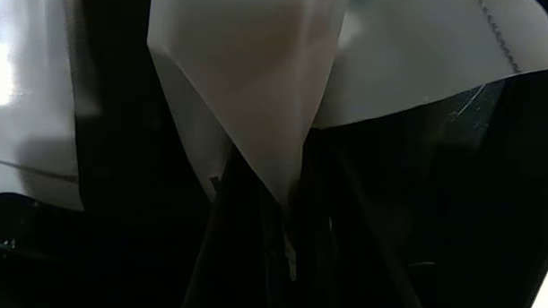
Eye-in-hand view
**please estimate depth for pixel (148, 62)
[A] 5.4 inches
[B] 1.9 inches
[C] 3.2 inches**
A

**the depth at pixel (139, 67)?
[A] 5.4 inches
[B] 8.7 inches
[C] 3.3 inches
[D] 14.1 inches**
A

**How far does the camera sit from pixel (449, 110)?
[A] 22.8 inches
[B] 5.7 inches
[C] 11.4 inches**
B

